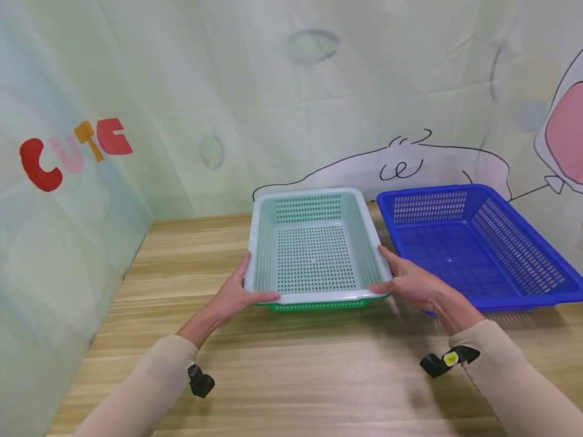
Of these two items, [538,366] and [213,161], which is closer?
[538,366]

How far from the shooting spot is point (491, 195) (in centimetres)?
70.1

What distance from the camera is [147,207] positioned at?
83.2 cm

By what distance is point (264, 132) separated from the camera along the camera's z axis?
0.706 meters

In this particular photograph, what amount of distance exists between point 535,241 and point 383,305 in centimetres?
31.6

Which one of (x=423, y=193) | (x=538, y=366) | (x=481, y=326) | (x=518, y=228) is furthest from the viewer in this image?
(x=423, y=193)

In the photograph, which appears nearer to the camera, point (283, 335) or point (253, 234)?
point (283, 335)

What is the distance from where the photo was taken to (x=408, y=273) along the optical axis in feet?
1.566

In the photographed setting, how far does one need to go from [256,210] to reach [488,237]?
0.539 metres

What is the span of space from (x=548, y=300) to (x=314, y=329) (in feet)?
1.252

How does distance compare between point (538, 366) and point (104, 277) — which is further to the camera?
point (104, 277)

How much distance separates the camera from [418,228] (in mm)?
772

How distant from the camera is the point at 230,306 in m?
0.480

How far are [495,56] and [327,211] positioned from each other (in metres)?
0.504

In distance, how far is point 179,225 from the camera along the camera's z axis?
0.851 m

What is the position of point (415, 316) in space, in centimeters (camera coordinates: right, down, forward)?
(24.1, 21.2, 59.2)

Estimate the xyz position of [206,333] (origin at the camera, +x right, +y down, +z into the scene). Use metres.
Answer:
(-0.133, 0.199, 0.458)

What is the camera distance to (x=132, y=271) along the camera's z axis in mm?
724

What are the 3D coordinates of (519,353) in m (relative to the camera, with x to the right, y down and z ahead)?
(0.283, 0.186, 0.385)

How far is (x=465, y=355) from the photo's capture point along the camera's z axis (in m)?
0.398

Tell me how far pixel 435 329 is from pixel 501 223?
1.022 ft

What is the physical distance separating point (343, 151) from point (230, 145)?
0.923 ft

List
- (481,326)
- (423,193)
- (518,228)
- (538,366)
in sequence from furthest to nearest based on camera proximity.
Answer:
(423,193)
(518,228)
(538,366)
(481,326)
